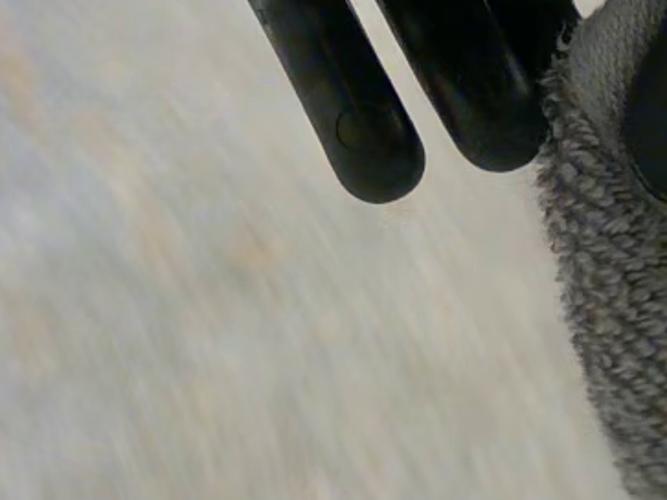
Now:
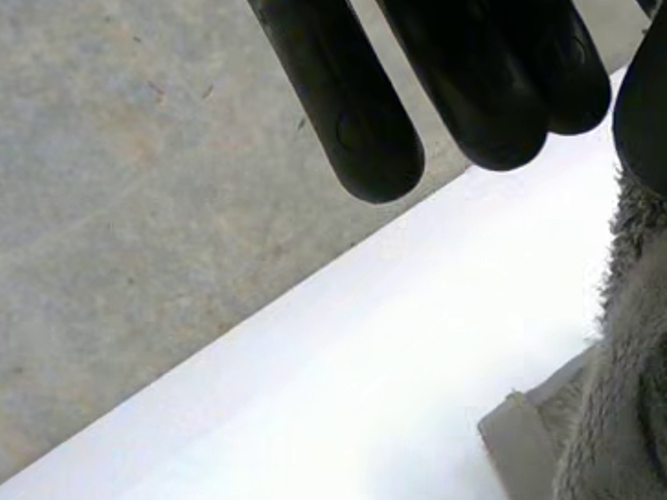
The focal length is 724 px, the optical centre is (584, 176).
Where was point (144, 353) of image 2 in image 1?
out of view
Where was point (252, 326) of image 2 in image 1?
out of view
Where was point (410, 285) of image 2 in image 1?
out of view
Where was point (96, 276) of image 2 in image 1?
out of view
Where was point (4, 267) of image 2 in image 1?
out of view
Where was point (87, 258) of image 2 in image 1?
out of view
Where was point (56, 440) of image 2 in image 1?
out of view
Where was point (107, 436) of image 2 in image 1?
out of view
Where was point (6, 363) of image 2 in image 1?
out of view
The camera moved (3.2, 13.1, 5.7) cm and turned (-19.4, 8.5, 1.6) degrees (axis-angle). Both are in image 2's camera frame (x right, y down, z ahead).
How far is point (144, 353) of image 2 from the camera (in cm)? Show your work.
Same point in image 1: out of view, so can't triangulate
Depth ~ 50.4 cm
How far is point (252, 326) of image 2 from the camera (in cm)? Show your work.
Same point in image 1: out of view, so can't triangulate
Depth ~ 50.6 cm
